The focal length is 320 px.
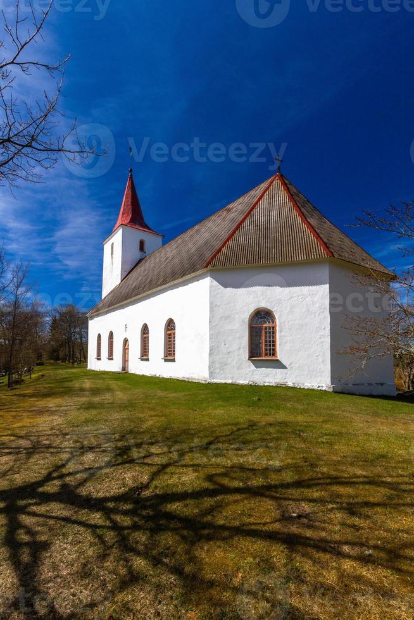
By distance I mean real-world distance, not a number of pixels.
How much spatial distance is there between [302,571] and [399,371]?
2074 cm

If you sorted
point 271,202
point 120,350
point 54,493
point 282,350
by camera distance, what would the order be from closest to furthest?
point 54,493
point 282,350
point 271,202
point 120,350

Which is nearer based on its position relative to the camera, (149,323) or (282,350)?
(282,350)

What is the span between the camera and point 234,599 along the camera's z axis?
234 cm

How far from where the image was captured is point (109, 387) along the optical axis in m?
14.2

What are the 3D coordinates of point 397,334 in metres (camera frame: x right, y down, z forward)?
(4.79, 0.61, 8.09)

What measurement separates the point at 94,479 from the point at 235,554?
2229 millimetres

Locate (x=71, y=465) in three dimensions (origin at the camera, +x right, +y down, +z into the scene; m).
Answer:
(-1.99, 2.27, 4.70)

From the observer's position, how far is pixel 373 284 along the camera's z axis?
10.9 m

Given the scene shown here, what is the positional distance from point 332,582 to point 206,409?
6.20 meters

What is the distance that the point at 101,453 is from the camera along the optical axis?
204 inches

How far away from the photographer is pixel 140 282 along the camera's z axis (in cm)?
2334

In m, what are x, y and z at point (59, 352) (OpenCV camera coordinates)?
(-25.88, 7.40, 56.41)

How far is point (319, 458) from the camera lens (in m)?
4.91

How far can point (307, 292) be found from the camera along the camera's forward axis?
13.2m

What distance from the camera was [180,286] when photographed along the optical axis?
56.3ft

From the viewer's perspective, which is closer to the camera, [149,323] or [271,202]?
[271,202]

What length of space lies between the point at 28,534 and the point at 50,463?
184cm

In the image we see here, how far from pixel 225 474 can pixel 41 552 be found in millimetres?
2313

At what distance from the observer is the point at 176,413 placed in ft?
26.6

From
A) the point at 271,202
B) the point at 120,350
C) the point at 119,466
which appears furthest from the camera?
the point at 120,350

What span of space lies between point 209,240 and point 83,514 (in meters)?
16.2

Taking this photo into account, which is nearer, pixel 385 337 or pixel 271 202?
pixel 385 337
